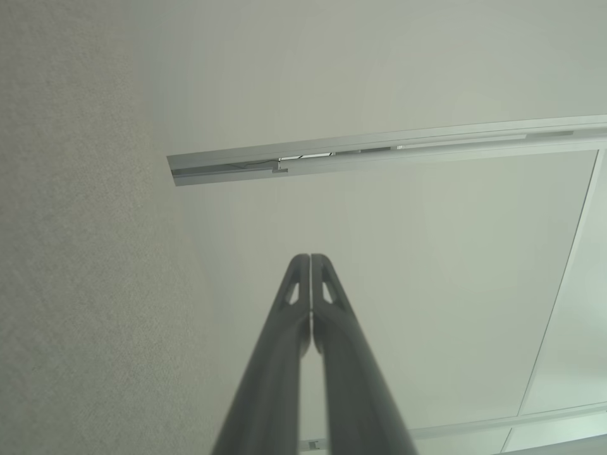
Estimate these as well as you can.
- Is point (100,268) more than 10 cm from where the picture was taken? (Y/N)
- Y
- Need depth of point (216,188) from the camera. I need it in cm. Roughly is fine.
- 72 cm
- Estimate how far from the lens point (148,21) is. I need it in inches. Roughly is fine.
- 22 in
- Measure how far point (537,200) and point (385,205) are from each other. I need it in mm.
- 402 mm
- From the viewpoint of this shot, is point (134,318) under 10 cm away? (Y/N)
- N
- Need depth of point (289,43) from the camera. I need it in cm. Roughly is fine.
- 60 cm
